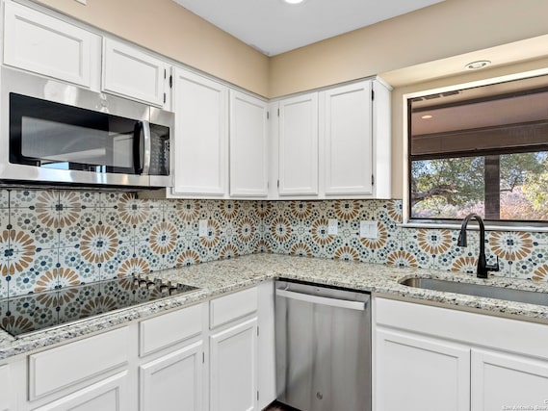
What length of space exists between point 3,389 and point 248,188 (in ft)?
5.60

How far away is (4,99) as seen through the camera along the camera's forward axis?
1.27 metres

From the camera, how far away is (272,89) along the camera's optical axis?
2.72 m

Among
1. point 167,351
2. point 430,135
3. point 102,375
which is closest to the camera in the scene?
point 102,375

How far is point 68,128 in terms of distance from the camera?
145 cm

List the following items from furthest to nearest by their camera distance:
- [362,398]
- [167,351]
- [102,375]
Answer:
[362,398] > [167,351] > [102,375]

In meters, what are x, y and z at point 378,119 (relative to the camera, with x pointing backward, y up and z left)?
(-2.25, 0.55, -0.67)

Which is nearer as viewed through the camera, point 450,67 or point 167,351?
point 167,351

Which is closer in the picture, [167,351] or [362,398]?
[167,351]

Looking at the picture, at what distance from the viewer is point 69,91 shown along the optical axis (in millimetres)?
1472

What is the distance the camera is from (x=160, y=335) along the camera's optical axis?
153 centimetres

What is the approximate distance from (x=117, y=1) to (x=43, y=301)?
4.78 feet

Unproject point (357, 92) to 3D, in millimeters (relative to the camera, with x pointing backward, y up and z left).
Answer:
(-2287, 737, -548)

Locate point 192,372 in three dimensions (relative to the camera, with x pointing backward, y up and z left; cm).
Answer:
(-168, -80, 39)

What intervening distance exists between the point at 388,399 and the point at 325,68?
81.7 inches

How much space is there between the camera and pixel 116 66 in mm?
1698

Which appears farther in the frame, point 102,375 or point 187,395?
point 187,395

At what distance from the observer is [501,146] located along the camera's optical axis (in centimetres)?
216

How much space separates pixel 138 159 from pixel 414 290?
1.51m

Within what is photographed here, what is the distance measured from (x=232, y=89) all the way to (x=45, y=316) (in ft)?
5.57

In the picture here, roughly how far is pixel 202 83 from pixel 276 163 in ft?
2.64

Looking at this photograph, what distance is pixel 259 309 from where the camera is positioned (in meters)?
2.11

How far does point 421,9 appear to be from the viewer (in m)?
2.05
